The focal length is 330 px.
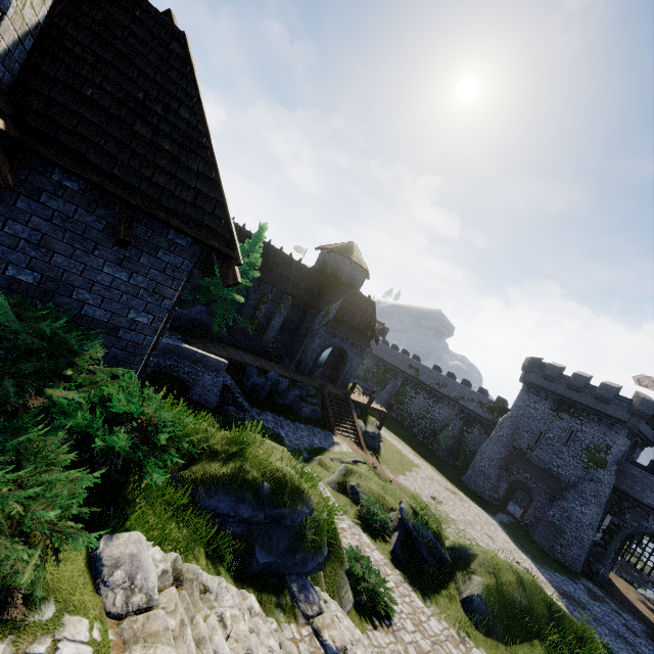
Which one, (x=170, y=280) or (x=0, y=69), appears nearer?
(x=0, y=69)

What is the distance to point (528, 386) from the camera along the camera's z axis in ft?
124

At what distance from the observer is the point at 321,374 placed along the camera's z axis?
3434cm

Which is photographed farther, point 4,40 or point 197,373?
point 197,373

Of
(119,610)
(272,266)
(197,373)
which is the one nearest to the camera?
(119,610)

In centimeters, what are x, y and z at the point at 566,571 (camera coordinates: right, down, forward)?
(2102, 2147, 2869)

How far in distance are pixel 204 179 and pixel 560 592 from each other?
33960 mm

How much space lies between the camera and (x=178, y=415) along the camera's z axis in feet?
16.1

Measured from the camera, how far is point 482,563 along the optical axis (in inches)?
531

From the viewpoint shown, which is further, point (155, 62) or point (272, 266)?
point (272, 266)

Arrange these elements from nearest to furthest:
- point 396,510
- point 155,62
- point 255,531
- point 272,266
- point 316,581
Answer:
point 155,62, point 255,531, point 316,581, point 396,510, point 272,266

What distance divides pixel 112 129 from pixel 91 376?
3521 mm

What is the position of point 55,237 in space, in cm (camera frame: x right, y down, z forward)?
(-394, -130, 475)

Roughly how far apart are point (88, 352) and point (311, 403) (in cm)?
2181

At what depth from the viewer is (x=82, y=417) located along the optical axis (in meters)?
4.04

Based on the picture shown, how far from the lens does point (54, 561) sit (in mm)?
2662

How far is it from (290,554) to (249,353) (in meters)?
21.7

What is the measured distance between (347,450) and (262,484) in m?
17.8

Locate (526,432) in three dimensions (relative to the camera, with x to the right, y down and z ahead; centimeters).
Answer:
(2243, 1188, 3672)

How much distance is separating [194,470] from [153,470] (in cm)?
266

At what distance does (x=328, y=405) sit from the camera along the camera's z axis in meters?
26.6

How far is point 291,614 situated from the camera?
588 centimetres

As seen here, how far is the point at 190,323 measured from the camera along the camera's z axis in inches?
904
